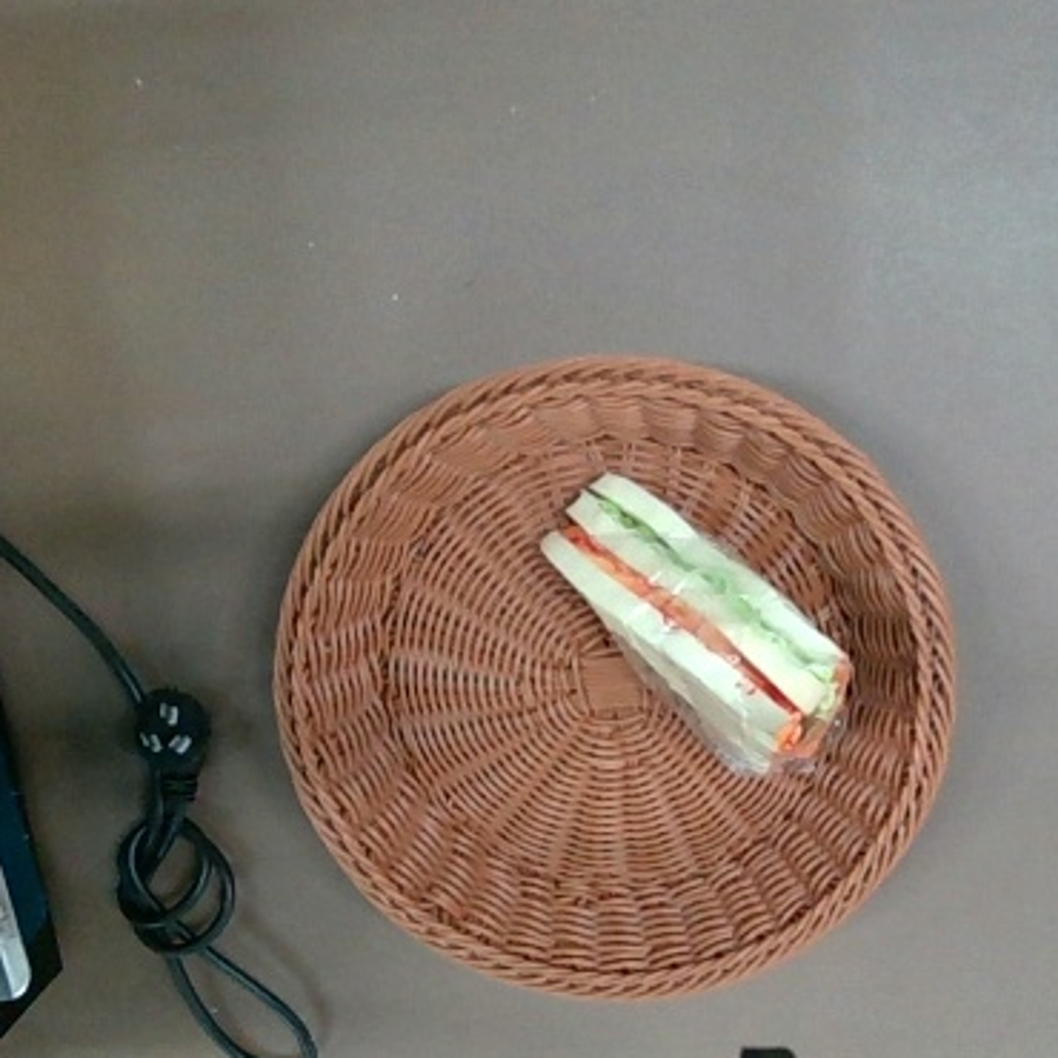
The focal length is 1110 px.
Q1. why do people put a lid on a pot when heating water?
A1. The lid traps heat and steam, so the water boils sooner.

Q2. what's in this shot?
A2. A wrapped sandwich sits in a round wicker basket on a grey-brown surface, with a black power cord and plug to the left and part of a dark object at the left edge.

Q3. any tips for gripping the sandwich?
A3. Grip it gently across its narrow sides so the soft bread doesn't get crushed and the wrap doesn't tear.

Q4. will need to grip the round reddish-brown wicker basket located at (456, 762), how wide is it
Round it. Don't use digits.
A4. twenty-nine centimetres

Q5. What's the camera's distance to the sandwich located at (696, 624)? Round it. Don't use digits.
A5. forty-two centimetres

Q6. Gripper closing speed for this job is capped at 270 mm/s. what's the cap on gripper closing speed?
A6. It's capped at 270 mm/s.

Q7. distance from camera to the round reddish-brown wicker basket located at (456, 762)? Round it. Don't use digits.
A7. fifty-four centimetres

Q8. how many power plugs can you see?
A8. There is one power plug.

